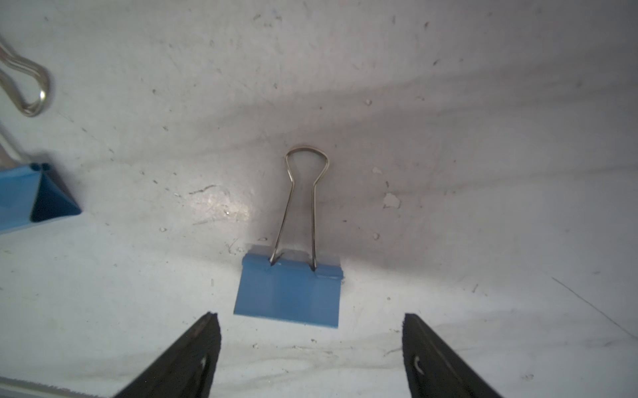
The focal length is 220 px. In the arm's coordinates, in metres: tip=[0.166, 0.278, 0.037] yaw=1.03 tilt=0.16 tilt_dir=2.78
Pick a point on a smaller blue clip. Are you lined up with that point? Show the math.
Smaller blue clip: pixel (288, 293)
Spot straight below the gripper: (314, 302)
Offset right in the picture ≈ -0.012 m
Offset up in the picture ≈ 0.003 m
Picture right, in the arm's axes = (cos(yaw), sin(yaw)) = (cos(1.03), sin(1.03)) = (0.515, 0.857)
Picture up, in the arm's axes = (-sin(yaw), cos(yaw)) = (-0.857, 0.515)
Move = offset right × picture right + offset up × picture up = -0.012 × (0.515, 0.857) + 0.003 × (-0.857, 0.515) = (-0.009, -0.009) m
New position = tip + move = (0.166, 0.278) + (-0.009, -0.009) = (0.157, 0.269) m
Length of the move = √((-0.009)² + (-0.009)²) = 0.013 m
Lined up (within 0.02 m)? 0.013 < 0.02, so yes
